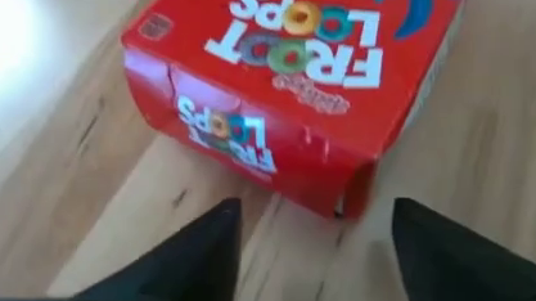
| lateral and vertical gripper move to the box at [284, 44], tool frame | left by 10 mm; up by 44 mm |
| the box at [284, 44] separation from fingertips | 46 mm |
